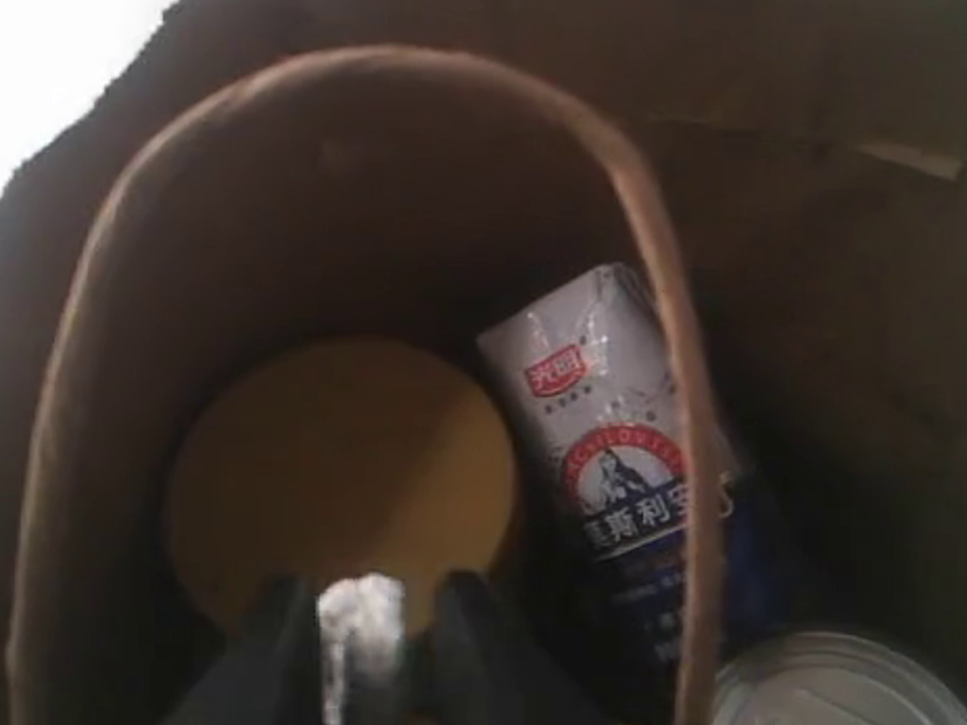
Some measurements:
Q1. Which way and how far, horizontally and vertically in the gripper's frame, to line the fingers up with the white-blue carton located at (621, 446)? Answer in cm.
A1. The alignment correction needed for the white-blue carton located at (621, 446) in the gripper's own frame is 7 centimetres to the right and 3 centimetres down.

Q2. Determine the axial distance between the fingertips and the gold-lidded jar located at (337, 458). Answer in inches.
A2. Estimated 6 inches.

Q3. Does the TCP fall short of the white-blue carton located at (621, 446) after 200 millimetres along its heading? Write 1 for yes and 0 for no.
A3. 0

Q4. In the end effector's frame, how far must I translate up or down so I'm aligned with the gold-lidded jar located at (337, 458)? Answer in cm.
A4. The up/down move of the end effector in its own frame that lines it up with the gold-lidded jar located at (337, 458) is 4 centimetres down.

